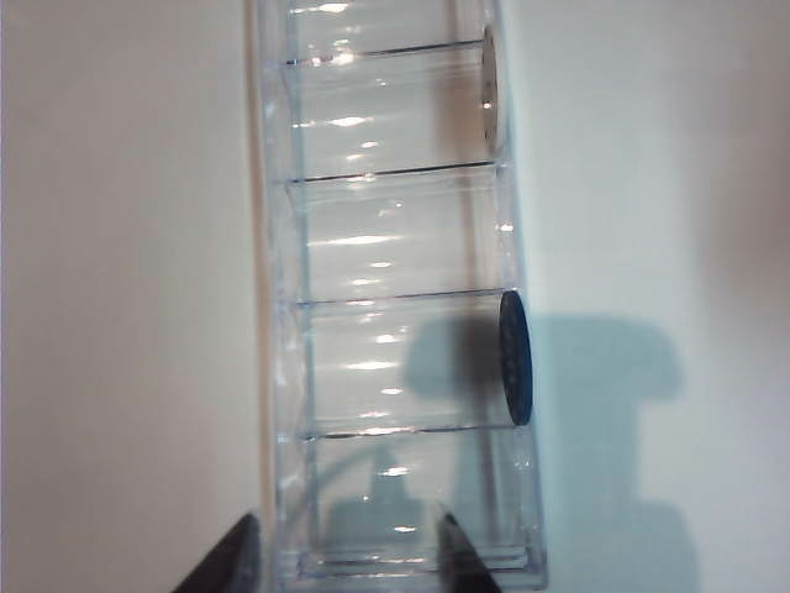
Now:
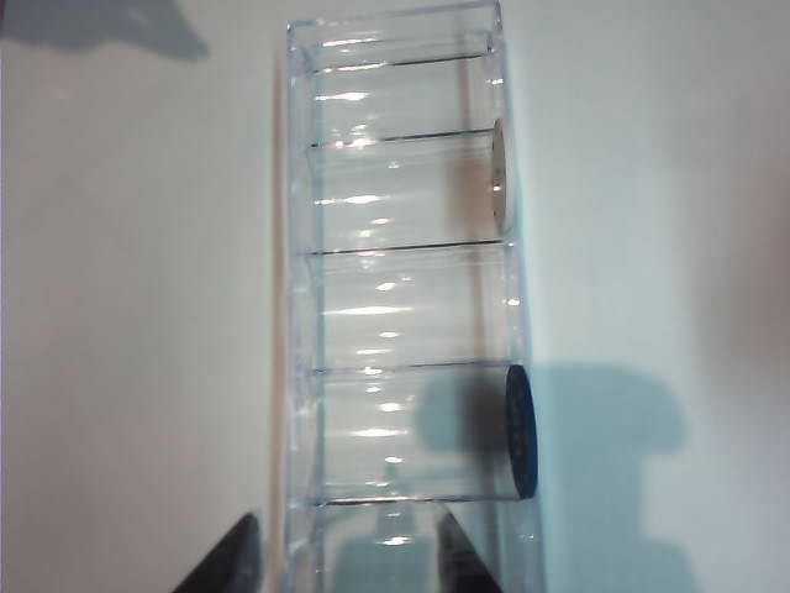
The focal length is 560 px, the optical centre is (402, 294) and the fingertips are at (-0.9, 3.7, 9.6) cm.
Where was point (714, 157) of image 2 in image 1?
[716, 67]
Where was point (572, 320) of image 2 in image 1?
[567, 247]
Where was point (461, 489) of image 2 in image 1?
[454, 419]
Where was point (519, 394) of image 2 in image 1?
[513, 320]
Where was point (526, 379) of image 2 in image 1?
[520, 305]
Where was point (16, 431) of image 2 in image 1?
out of view
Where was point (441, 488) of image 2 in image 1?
[434, 419]
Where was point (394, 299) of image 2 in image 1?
[383, 228]
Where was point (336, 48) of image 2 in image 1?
out of view
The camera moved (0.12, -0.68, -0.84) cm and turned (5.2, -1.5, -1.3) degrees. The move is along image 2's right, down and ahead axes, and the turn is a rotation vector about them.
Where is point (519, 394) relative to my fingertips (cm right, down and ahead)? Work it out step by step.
Match in image 1: (513, 320)
Lens distortion: small
Corrected for the turn = (513, 320) rotated by (-5.2, 1.5, 1.3) degrees = (528, 374)
Parallax in y = 374 - 394 = -20 px
Pixels from centre = 374 - 294 = 80 px
Depth = (focal length * move down - pixels from centre * move ahead) / parallax = (560 * (-0.68) - 80 * (-0.84)) / (-20) = (-380.8 - (-67.2)) / (-20) = -313.6 / (-20) = 15.7 cm
Right of the camera = (x - centre x) * depth / focal length = (519 - 402) * 15.7 / 560 = 3.3 cm
Down from the camera = (y - centre y) * depth / focal length = (394 - 294) * 15.7 / 560 = 2.8 cm
Offset = (right, down, depth) - fingertips = (3.3, 2.8, 15.7) - (-0.9, 3.7, 9.6) = (4.2, -0.9, 6.1) cm
Between the fingers? no
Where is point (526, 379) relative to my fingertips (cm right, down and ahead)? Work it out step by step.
Match in image 1: (520, 305)
Lens distortion: small
Corrected for the turn = (520, 305) rotated by (-5.2, 1.5, 1.3) degrees = (535, 359)
Parallax in y = 359 - 379 = -20 px
Pixels from centre = 359 - 294 = 65 px
Depth = (focal length * move down - pixels from centre * move ahead) / parallax = (560 * (-0.68) - 65 * (-0.84)) / (-20) = (-380.8 - (-54.6)) / (-20) = -326.2 / (-20) = 16.3 cm
Right of the camera = (x - centre x) * depth / focal length = (526 - 402) * 16.3 / 560 = 3.6 cm
Down from the camera = (y - centre y) * depth / focal length = (379 - 294) * 16.3 / 560 = 2.5 cm
Offset = (right, down, depth) - fingertips = (3.6, 2.5, 16.3) - (-0.9, 3.7, 9.6) = (4.5, -1.2, 6.7) cm
Between the fingers? no
